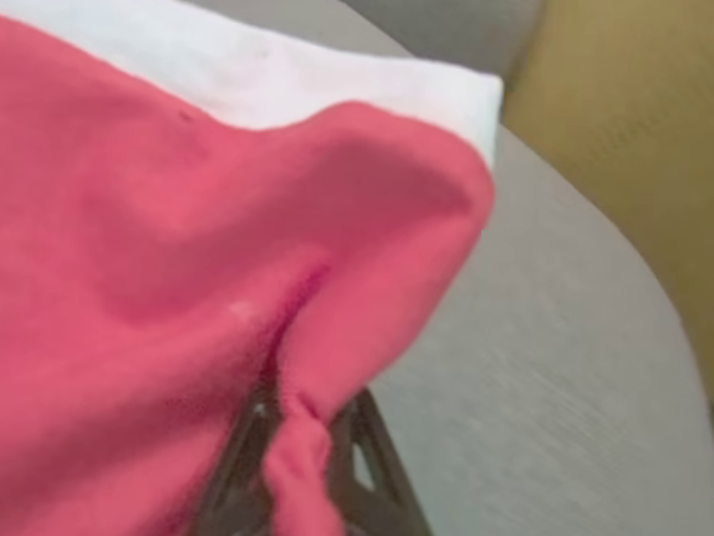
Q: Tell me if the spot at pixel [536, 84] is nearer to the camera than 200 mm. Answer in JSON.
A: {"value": false}
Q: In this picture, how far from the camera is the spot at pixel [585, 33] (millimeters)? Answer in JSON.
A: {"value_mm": 438}
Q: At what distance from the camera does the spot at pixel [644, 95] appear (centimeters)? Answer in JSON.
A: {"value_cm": 39.9}
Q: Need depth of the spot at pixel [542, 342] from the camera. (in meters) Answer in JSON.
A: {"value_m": 0.264}
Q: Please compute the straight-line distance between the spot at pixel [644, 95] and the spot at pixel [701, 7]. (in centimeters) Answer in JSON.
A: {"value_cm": 4.7}
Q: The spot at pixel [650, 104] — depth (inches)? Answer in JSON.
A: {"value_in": 15.6}
